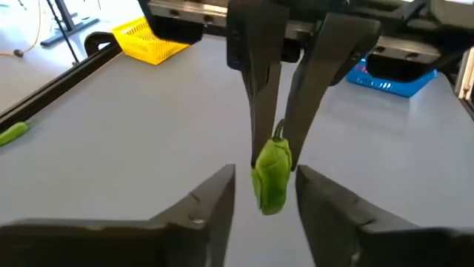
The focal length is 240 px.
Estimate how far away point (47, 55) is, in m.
2.10
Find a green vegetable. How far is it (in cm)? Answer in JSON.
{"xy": [272, 170], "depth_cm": 10.5}
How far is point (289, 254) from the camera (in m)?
0.25
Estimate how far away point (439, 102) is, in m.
0.46
